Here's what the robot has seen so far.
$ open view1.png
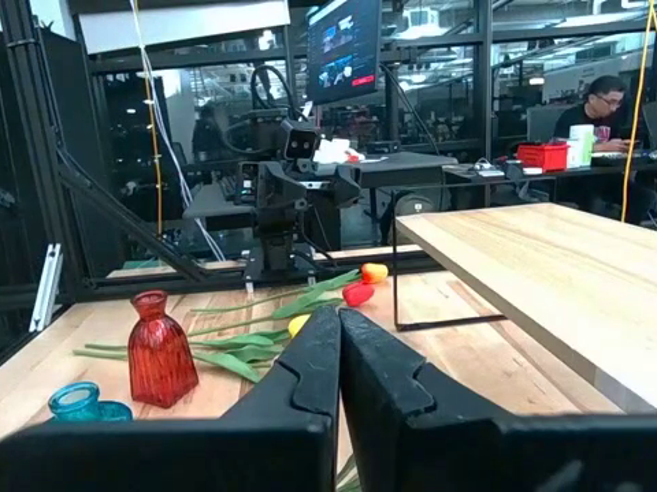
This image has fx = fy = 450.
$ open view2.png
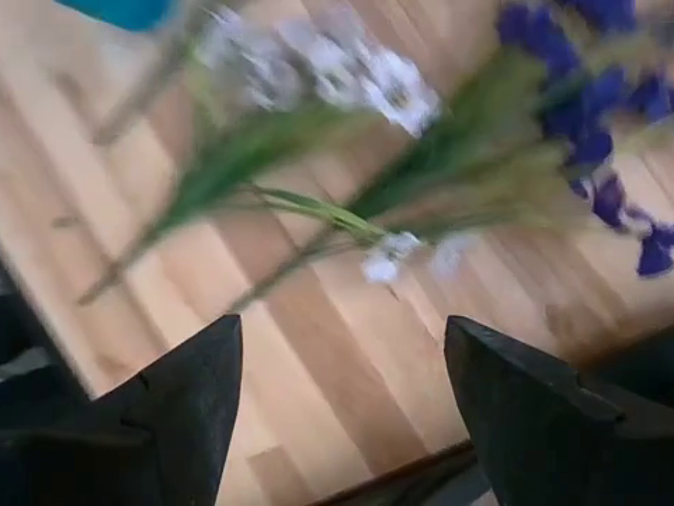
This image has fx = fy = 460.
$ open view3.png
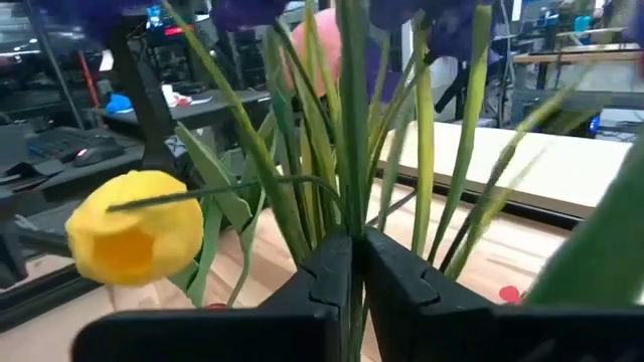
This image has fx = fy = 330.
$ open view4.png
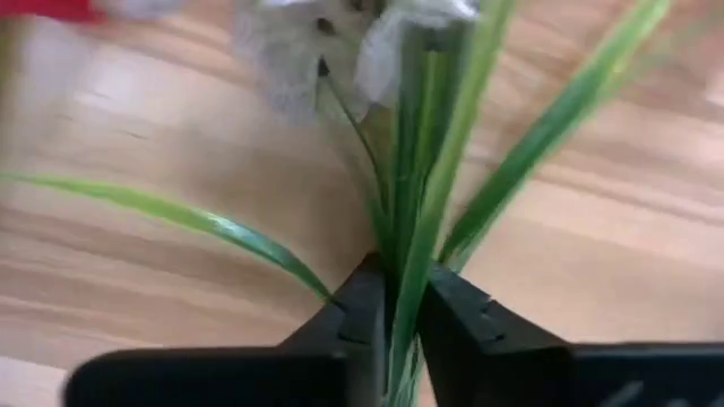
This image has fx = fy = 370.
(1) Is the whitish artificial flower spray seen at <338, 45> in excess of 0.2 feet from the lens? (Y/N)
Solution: Y
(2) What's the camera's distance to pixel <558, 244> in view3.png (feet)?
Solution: 1.5 feet
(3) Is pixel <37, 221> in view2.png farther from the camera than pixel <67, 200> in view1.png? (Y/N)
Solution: N
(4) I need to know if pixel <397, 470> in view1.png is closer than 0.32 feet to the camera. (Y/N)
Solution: Y
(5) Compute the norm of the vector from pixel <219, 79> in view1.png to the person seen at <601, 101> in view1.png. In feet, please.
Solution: 9.1 feet
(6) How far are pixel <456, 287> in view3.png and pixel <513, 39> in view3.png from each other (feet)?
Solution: 12.1 feet
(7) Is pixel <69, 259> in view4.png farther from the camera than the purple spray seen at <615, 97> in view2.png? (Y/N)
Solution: N
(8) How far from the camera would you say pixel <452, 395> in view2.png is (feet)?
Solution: 1.0 feet
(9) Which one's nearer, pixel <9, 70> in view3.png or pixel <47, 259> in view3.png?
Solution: pixel <47, 259> in view3.png
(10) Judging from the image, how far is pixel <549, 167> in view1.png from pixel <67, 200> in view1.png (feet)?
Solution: 7.7 feet
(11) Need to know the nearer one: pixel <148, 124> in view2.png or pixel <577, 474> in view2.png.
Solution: pixel <577, 474> in view2.png
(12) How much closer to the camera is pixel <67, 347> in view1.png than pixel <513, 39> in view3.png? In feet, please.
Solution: 8.0 feet
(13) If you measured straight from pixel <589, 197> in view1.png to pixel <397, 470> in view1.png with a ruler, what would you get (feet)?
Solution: 10.2 feet
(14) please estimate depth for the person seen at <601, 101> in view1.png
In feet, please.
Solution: 9.7 feet
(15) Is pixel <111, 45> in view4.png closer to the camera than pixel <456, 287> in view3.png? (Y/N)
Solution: N
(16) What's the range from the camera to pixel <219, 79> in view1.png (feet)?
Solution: 11.8 feet
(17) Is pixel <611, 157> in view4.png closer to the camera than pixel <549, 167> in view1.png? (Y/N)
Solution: Y
